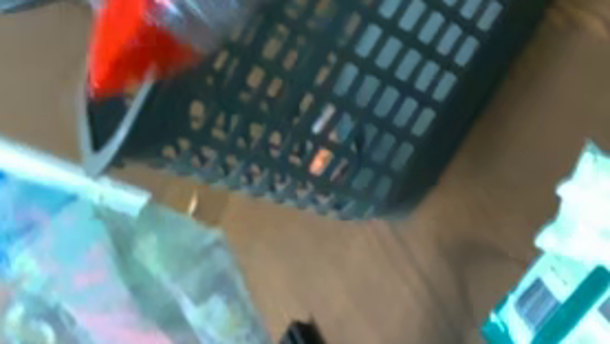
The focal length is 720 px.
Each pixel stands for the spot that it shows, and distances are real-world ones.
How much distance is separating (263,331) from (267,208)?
0.180 meters

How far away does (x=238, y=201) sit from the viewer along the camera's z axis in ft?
3.464

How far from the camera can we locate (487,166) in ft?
1.996

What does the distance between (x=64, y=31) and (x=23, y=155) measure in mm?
175

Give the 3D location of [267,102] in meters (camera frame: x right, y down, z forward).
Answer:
(-0.026, -0.053, 0.562)

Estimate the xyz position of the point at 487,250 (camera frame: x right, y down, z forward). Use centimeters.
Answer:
(15.0, 6.4, 56.8)

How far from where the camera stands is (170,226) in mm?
1110

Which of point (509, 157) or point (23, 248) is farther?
point (23, 248)

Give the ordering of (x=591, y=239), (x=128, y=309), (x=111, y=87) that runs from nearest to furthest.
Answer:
1. (x=111, y=87)
2. (x=591, y=239)
3. (x=128, y=309)

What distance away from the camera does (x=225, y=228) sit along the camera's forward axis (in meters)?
1.061

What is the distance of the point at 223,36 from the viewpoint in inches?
9.21

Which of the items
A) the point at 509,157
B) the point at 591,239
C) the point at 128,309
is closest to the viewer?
the point at 591,239

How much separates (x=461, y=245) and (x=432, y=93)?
0.438 ft

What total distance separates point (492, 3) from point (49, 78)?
0.654 m

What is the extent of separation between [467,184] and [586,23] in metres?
0.170

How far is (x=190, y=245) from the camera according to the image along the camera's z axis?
3.693 ft

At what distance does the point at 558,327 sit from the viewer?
457 mm

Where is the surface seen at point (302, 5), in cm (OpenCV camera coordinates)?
(0.1, -12.2, 53.5)

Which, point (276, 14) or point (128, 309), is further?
point (128, 309)

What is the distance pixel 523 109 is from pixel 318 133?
6.94 inches

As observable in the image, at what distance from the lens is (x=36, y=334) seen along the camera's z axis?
107.7 cm

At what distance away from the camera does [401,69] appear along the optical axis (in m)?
0.589

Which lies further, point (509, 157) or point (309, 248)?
point (309, 248)
